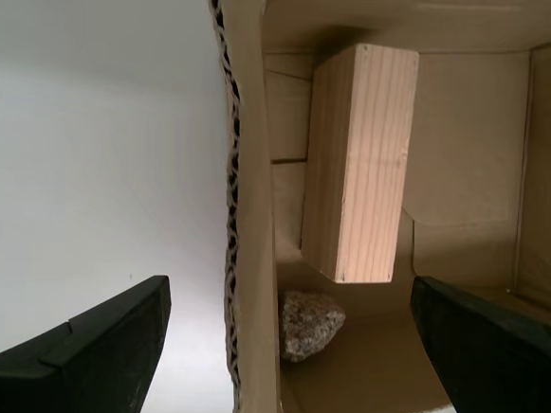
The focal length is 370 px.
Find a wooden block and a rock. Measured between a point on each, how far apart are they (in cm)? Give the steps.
Wooden block: at (364, 87), depth ≈ 18.7 cm
Rock: at (311, 317), depth ≈ 22.9 cm
Offset in the image plane ≈ 12.7 cm
Depth offset = 22.9 - 18.7 = 4.2 cm
Straight-line distance = √(offset in the image plane² + depth offset²) = √(12.7² + 4.2²) = 13.4 cm
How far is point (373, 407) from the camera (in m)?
0.19
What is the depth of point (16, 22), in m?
0.21
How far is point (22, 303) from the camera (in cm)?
24.1
